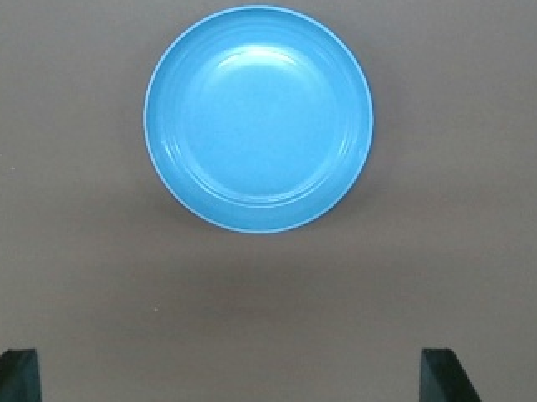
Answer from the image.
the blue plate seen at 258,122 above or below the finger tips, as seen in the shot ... above
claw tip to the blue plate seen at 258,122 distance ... 41.6 cm
